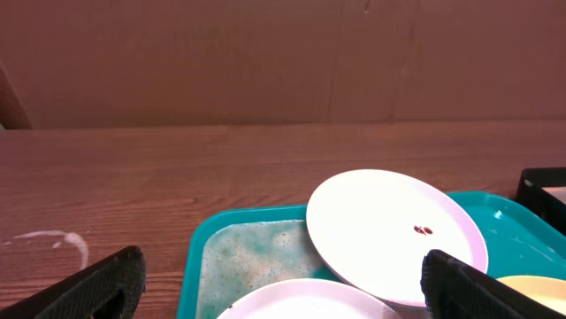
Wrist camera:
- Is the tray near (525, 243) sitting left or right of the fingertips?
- right
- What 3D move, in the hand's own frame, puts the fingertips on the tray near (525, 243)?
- 27.9 centimetres right, 15.9 centimetres down, 18.3 centimetres forward
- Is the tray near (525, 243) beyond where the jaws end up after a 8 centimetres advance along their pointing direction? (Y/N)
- Y
